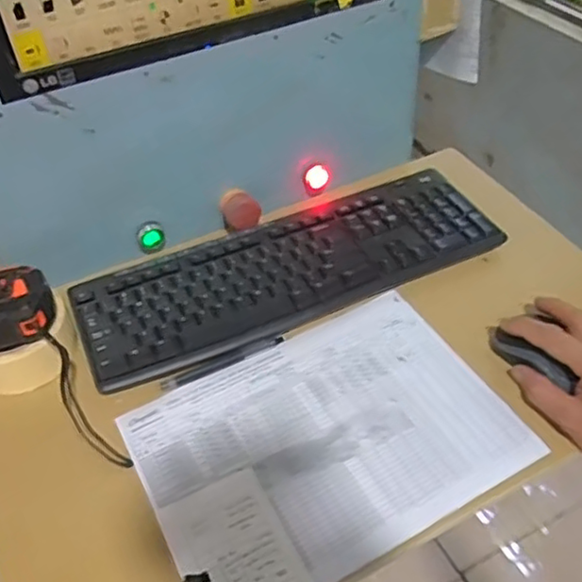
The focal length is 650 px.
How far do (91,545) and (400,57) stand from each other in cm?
55.0

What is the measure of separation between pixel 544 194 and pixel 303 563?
151.5 cm

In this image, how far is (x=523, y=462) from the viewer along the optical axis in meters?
0.517

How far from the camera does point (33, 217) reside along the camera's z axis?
0.618 m

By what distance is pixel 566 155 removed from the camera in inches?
64.57

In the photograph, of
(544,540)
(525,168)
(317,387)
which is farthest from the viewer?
(525,168)

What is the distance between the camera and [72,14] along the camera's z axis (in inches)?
20.38

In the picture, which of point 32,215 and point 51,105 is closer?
point 51,105

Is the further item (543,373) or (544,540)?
(544,540)

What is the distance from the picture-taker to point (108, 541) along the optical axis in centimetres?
49.0

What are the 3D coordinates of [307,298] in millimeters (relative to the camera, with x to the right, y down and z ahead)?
(16, 7, 618)

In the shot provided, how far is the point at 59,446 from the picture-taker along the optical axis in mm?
531

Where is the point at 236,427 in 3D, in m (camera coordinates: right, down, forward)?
(-0.046, 0.114, 0.546)

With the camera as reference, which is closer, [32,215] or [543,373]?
[543,373]

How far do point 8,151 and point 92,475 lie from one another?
286 millimetres

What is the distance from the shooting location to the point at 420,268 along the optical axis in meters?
0.642

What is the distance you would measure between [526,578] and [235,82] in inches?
51.20

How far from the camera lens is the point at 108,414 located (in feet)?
1.818

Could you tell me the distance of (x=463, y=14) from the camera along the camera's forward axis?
70.0cm

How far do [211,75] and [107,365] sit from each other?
0.280 meters

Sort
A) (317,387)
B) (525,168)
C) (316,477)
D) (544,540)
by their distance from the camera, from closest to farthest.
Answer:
1. (316,477)
2. (317,387)
3. (544,540)
4. (525,168)

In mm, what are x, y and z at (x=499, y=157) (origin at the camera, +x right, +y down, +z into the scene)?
(622, -400, 1943)

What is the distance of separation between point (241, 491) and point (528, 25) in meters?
1.507
